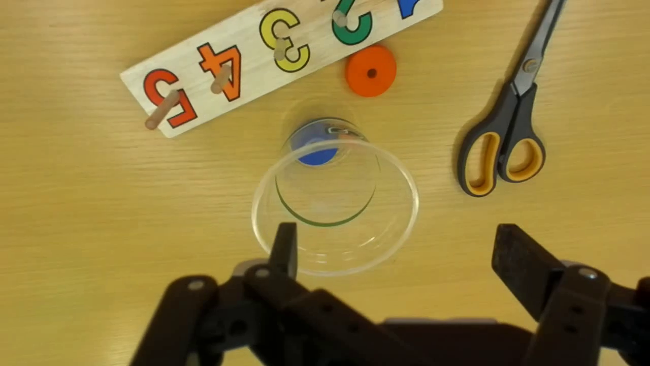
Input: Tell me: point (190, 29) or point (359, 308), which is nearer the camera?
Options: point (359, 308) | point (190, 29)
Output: point (190, 29)
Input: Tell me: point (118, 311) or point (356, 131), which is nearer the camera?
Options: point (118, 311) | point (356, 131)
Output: point (356, 131)
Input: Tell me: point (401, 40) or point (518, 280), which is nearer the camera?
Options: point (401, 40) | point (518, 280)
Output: point (518, 280)
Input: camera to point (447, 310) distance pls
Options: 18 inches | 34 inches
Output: 18 inches
